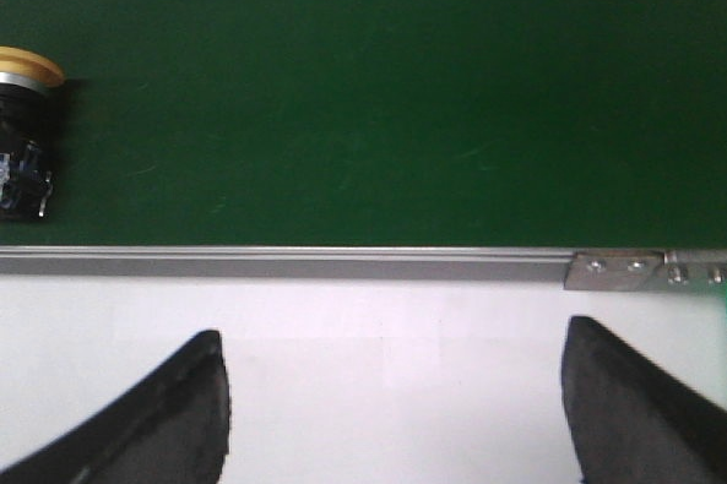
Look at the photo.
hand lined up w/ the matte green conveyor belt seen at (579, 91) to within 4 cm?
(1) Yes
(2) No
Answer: 2
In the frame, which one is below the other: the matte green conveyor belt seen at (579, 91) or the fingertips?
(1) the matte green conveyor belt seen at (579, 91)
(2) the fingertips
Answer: 2
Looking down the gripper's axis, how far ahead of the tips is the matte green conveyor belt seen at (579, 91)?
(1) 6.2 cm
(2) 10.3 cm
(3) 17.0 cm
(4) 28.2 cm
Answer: 3
